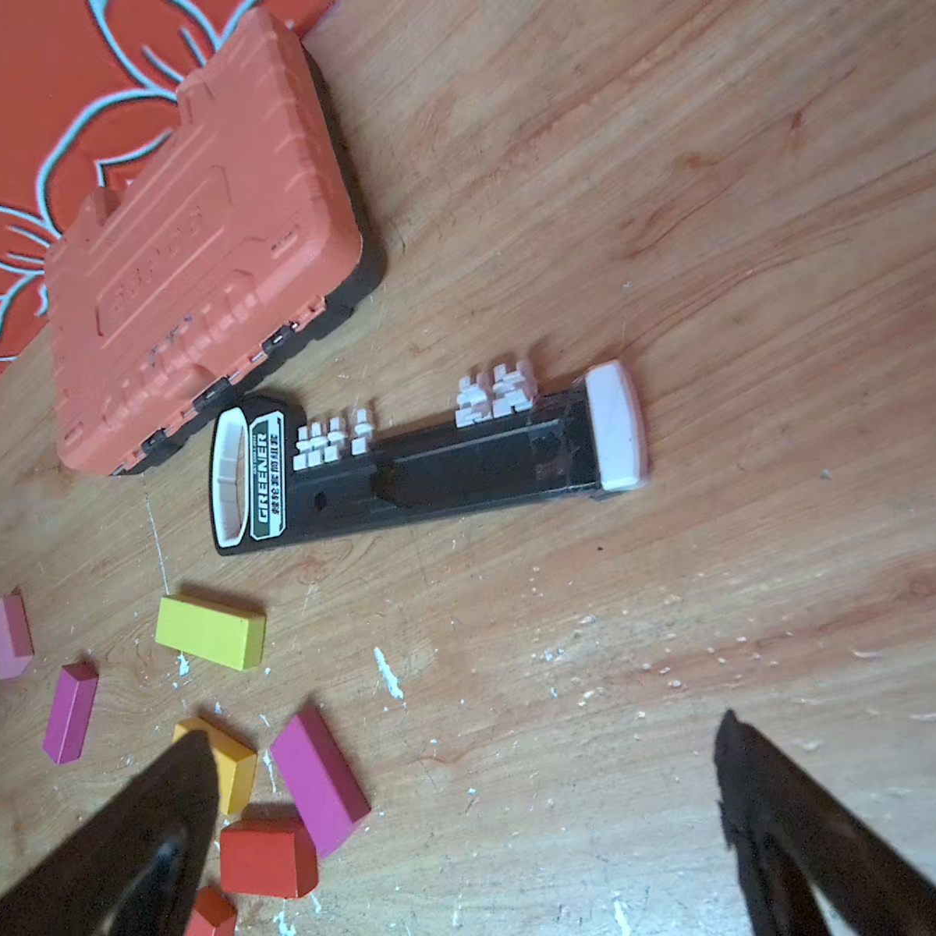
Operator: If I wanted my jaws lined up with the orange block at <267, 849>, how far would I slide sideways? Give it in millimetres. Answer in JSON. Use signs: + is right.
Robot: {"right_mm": -110}
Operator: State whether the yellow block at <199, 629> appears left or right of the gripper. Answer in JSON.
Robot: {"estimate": "left"}
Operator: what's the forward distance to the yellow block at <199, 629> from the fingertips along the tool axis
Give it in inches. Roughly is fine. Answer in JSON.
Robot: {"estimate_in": 8}
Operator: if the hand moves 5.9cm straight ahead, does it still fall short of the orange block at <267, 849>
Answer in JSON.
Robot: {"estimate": true}
